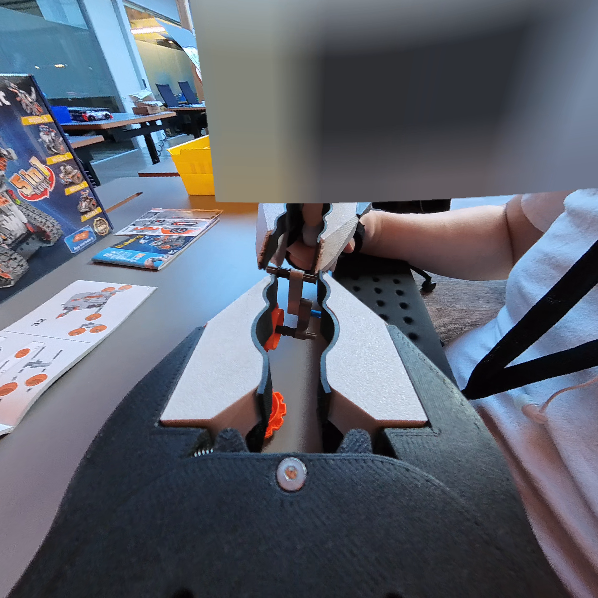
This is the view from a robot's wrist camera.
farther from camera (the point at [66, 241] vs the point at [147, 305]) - the point at [66, 241]
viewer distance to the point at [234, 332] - 3.6 inches
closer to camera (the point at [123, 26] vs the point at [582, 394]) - the point at [582, 394]
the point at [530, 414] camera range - 6.2 inches
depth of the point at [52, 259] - 14.8 inches
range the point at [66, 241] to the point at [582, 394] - 23.7 inches
